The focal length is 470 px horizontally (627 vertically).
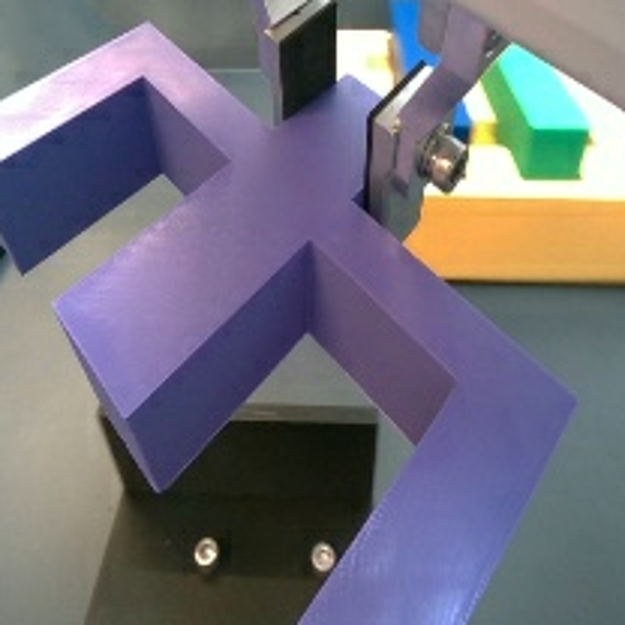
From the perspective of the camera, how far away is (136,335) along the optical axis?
10.7cm

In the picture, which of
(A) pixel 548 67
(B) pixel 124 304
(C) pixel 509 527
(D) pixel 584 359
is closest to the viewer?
(C) pixel 509 527

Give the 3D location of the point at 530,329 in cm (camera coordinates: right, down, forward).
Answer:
(13.8, 0.8, 29.4)

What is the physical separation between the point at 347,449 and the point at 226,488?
6.1 centimetres

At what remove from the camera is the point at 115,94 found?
15.0 centimetres

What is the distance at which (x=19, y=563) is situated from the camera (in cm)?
21.7

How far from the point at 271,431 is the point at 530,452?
0.123 meters

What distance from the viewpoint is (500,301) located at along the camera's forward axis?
12.16 inches

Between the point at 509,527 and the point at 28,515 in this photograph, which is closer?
the point at 509,527

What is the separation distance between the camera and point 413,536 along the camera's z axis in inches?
3.47

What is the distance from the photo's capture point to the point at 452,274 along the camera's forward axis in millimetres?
315

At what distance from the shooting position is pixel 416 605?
8.3cm

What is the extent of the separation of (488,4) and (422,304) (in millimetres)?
56

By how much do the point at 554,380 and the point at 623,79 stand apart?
5.7 centimetres

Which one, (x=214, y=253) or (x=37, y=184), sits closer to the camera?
(x=214, y=253)

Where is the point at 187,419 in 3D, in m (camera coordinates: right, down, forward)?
(-0.030, 0.019, 0.115)

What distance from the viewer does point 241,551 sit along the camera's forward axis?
21.0 cm

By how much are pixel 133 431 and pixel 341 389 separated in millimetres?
178

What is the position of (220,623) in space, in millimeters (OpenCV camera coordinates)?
(-37, 95, 194)

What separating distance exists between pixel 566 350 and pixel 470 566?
234mm

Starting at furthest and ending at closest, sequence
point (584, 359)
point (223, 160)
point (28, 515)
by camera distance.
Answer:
point (584, 359) > point (28, 515) > point (223, 160)

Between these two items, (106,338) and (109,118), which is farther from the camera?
(109,118)

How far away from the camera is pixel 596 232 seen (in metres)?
0.292
